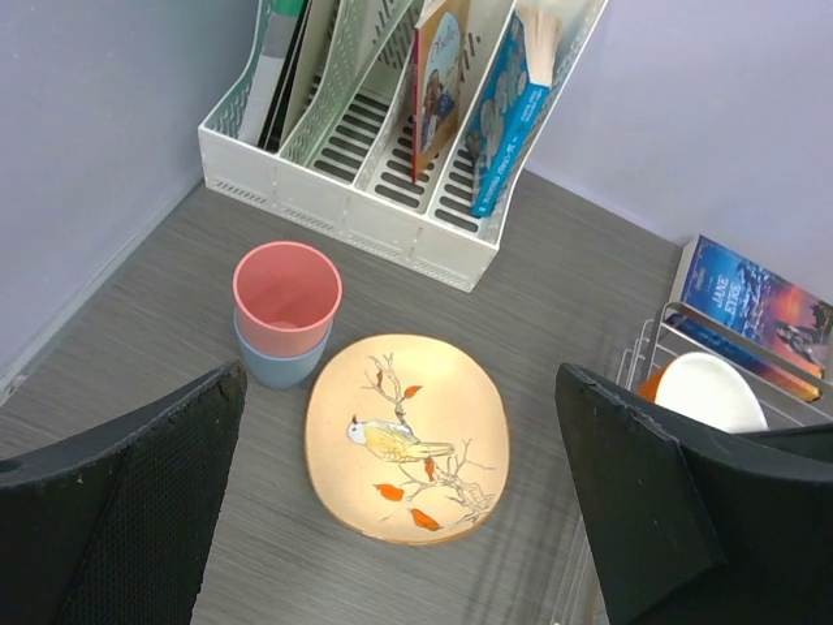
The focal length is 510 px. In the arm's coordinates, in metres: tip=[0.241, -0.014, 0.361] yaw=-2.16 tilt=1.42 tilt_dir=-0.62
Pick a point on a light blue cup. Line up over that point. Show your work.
Light blue cup: at (275, 362)
Spot straight below the gripper: (308, 534)
Error right in the image ≈ -0.046 m
Error up in the image ≈ 0.114 m
Image right, in the arm's axes = (cos(yaw), sin(yaw)) = (cos(-2.16), sin(-2.16)) = (-0.556, -0.831)
Image up, in the arm's axes = (-sin(yaw), cos(yaw)) = (0.831, -0.556)
Move = error right × image right + error up × image up = -0.046 × (-0.556, -0.831) + 0.114 × (0.831, -0.556) = (0.120, -0.025) m
Target = tip + move = (0.241, -0.014) + (0.120, -0.025) = (0.361, -0.039) m
Length of the move = √(0.120² + (-0.025)²) = 0.123 m
Already lined up (within 0.02 m)? 0.123 ≥ 0.02, so no
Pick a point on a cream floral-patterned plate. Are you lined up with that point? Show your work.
Cream floral-patterned plate: at (405, 434)
Spot straight below the gripper: (308, 534)
Error right in the image ≈ 0.081 m
Error up in the image ≈ 0.091 m
Image right, in the arm's axes = (cos(yaw), sin(yaw)) = (cos(-2.16), sin(-2.16)) = (-0.556, -0.831)
Image up, in the arm's axes = (-sin(yaw), cos(yaw)) = (0.831, -0.556)
Move = error right × image right + error up × image up = 0.081 × (-0.556, -0.831) + 0.091 × (0.831, -0.556) = (0.031, -0.118) m
Target = tip + move = (0.241, -0.014) + (0.031, -0.118) = (0.272, -0.132) m
Length of the move = √(0.031² + (-0.118)²) = 0.122 m
Lined up (within 0.02 m)? 0.122 ≥ 0.02, so no
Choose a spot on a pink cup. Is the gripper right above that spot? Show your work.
Pink cup: at (286, 288)
Spot straight below the gripper: (308, 534)
Error right in the image ≈ -0.045 m
Error up in the image ≈ 0.178 m
Image right, in the arm's axes = (cos(yaw), sin(yaw)) = (cos(-2.16), sin(-2.16)) = (-0.556, -0.831)
Image up, in the arm's axes = (-sin(yaw), cos(yaw)) = (0.831, -0.556)
Move = error right × image right + error up × image up = -0.045 × (-0.556, -0.831) + 0.178 × (0.831, -0.556) = (0.173, -0.062) m
Target = tip + move = (0.241, -0.014) + (0.173, -0.062) = (0.414, -0.076) m
Length of the move = √(0.173² + (-0.062)²) = 0.184 m
Lined up (within 0.02 m)? 0.184 ≥ 0.02, so no
